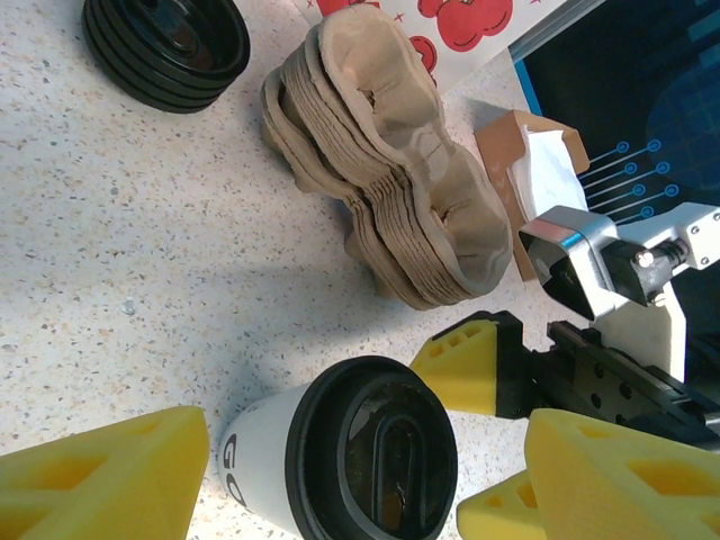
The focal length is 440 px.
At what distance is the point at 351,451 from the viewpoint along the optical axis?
6.76 inches

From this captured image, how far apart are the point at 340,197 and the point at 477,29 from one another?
0.181m

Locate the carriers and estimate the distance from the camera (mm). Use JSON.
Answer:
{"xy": [383, 169], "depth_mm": 287}

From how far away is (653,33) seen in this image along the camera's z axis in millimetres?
648

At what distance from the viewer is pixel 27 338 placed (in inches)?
8.36

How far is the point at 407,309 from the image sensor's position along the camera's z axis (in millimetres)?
391

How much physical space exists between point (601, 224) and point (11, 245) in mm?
276

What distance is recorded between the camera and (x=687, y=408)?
0.163 m

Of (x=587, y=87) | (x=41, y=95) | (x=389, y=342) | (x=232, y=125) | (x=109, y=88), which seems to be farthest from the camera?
(x=587, y=87)

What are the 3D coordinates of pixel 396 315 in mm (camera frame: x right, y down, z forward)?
(32, 40, 381)

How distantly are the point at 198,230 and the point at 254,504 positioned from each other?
16.8cm

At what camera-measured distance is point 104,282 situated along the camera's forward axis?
0.241m

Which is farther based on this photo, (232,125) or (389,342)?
(389,342)

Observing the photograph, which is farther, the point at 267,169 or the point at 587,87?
the point at 587,87

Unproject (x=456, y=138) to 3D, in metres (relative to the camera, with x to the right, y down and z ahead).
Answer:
(0.119, -0.161, 0.538)

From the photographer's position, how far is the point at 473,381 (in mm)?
245

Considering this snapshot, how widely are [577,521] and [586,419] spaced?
1.8 centimetres

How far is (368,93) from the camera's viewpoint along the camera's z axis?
332 mm
